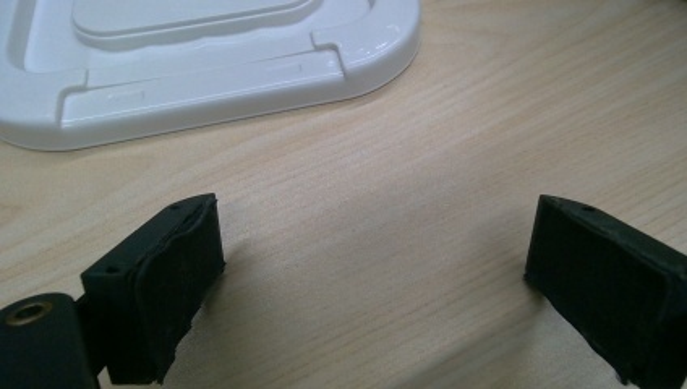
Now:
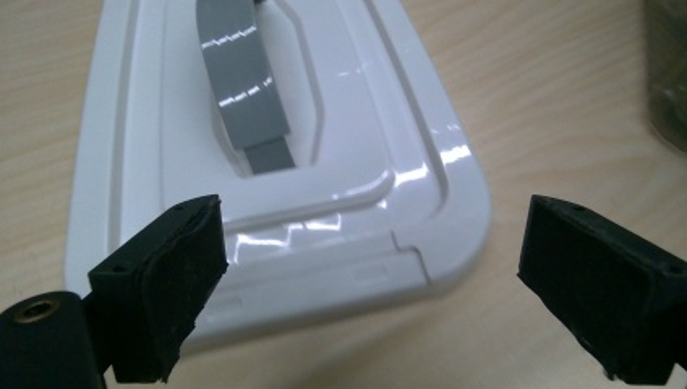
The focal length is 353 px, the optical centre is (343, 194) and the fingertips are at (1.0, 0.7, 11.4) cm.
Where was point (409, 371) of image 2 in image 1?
[321, 163]
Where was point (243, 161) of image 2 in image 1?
out of view
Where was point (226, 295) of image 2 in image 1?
[128, 89]
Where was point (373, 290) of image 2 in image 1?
[285, 83]
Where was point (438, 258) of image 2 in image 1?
[356, 52]
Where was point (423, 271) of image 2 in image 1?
[340, 66]
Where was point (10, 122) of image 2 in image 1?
out of view
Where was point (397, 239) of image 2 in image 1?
[315, 38]
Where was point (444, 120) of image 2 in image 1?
out of view
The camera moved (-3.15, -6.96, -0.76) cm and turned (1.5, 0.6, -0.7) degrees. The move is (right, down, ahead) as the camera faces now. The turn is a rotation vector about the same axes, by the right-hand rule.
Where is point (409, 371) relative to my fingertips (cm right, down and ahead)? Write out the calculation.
In image 1: (321, 163)
Lens distortion: small
With the camera's turn undone = (321, 163) rotated by (-1.5, -0.6, 0.7) degrees = (318, 172)
Parallax in y = 172 - 371 = -199 px
Pixels from centre = 172 - 194 = -22 px
Depth = (focal length * move down - pixels from centre * move ahead) / parallax = (353 * (-6.96) - (-22) * (-0.76)) / (-199) = (-2456.88 - 16.72) / (-199) = -2473.6 / (-199) = 12.4 cm
Right of the camera = (x - centre x) * depth / focal length = (409 - 343) * 12.4 / 353 = 2.3 cm
Down from the camera = (y - centre y) * depth / focal length = (371 - 194) * 12.4 / 353 = 6.2 cm
Offset = (right, down, depth) - fingertips = (2.3, 6.2, 12.4) - (1.0, 0.7, 11.4) = (1.3, 5.5, 1.0) cm
Between the fingers? no
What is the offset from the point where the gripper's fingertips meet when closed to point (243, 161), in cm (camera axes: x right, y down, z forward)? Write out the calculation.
In image 1: out of view, so can't triangulate
Depth ≈ 15.2 cm
Right of the camera = (x - centre x) * depth / focal length = (243 - 343) * 15.2 / 353 = -4.3 cm
Down from the camera = (y - centre y) * depth / focal length = (161 - 194) * 15.2 / 353 = -1.4 cm
Offset = (right, down, depth) - fingertips = (-4.3, -1.4, 15.2) - (1.0, 0.7, 11.4) = (-5.3, -2.1, 3.8) cm
Between the fingers? no
